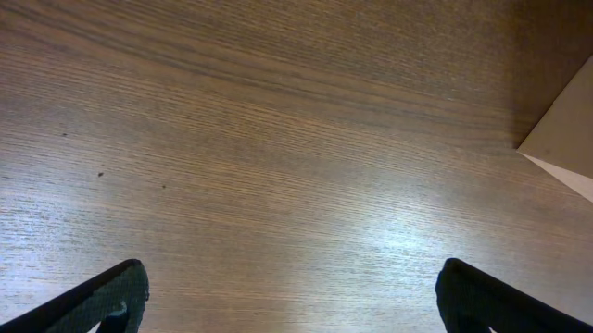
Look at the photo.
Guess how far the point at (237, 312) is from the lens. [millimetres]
Roughly 268 millimetres
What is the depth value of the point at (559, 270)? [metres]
Roughly 0.324 metres
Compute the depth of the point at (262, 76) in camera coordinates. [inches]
Roughly 7.8 inches
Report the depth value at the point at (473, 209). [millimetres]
Roughly 271 millimetres
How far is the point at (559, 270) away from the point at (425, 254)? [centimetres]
Roughly 17.2 centimetres
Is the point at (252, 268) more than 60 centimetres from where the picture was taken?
Nope
